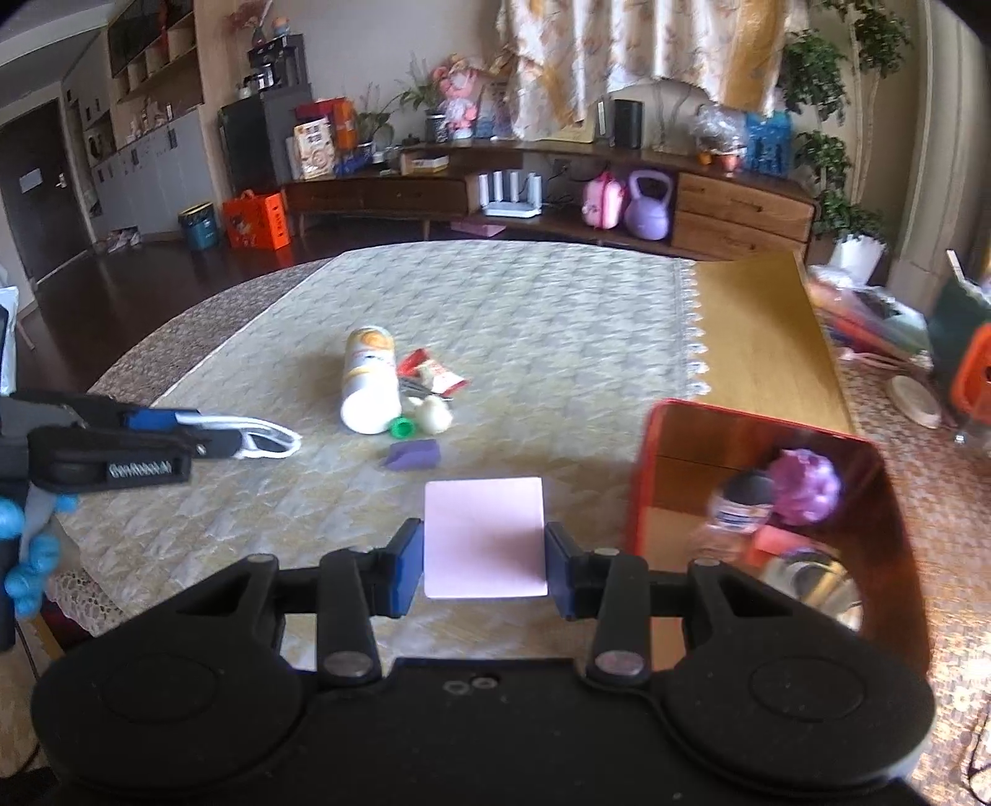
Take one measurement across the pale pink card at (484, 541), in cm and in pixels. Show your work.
Actual size ~ 3.7 cm
Opposite edges: (482, 480), (486, 597)
Size in pixels = sqrt((486 - 482)**2 + (597 - 480)**2) = 117 px
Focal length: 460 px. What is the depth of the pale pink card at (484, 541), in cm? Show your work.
Depth = focal length * actual size / size in pixels = 460 * 3.7 / 117 = 14.5 cm
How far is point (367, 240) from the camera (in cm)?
207.9
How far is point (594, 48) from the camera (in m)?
1.30
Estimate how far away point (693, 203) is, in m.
1.38
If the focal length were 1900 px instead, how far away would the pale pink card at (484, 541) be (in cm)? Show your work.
Depth = focal length * actual size / size in pixels = 1900 * 3.7 / 117 = 60.1 cm
